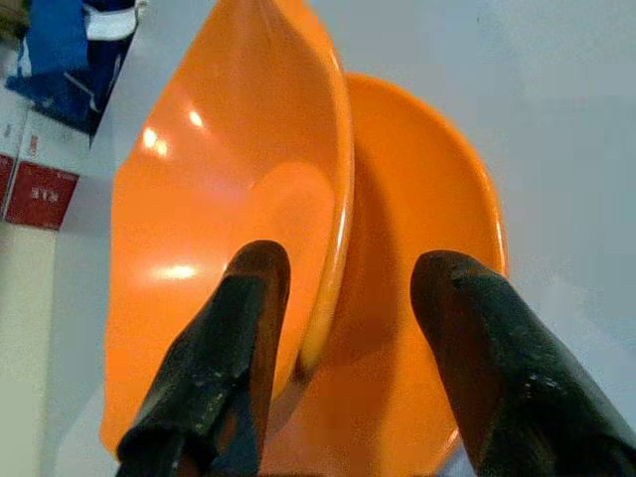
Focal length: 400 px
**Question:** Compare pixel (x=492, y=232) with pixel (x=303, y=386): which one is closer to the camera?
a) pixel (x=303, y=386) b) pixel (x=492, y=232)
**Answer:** a

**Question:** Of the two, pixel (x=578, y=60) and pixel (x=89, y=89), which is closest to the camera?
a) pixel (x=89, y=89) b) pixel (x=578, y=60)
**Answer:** b

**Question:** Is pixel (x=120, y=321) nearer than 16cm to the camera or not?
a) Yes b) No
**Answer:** b

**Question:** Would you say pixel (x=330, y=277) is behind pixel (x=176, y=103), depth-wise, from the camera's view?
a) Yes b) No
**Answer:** b

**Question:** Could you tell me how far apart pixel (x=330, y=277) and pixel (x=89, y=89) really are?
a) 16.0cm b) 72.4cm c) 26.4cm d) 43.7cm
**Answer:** b

